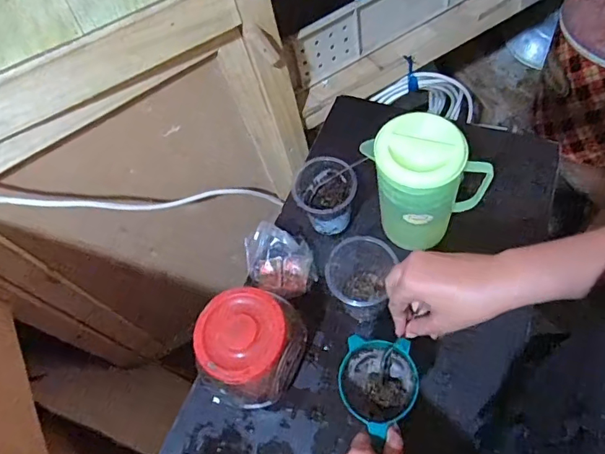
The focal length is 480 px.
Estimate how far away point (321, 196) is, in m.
0.66
